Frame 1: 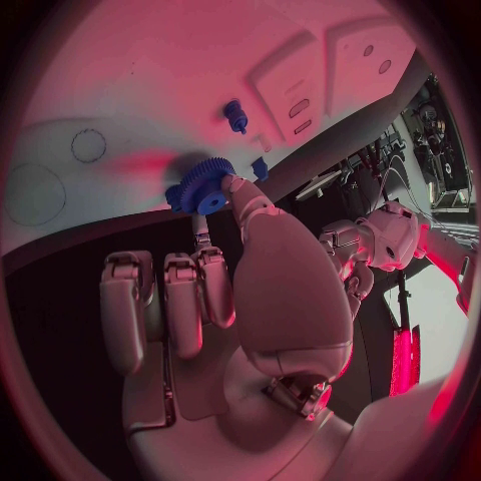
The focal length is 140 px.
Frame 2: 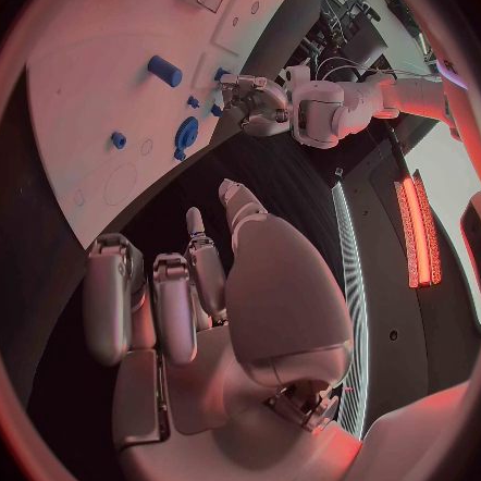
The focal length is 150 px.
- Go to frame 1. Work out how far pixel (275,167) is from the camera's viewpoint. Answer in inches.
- 9.4 inches
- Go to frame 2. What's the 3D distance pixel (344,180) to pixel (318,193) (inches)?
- 45.6 inches
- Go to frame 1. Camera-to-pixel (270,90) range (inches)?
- 2.8 inches
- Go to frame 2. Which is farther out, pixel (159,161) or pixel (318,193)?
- Pixel (318,193)
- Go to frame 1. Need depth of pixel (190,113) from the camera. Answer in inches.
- 2.9 inches
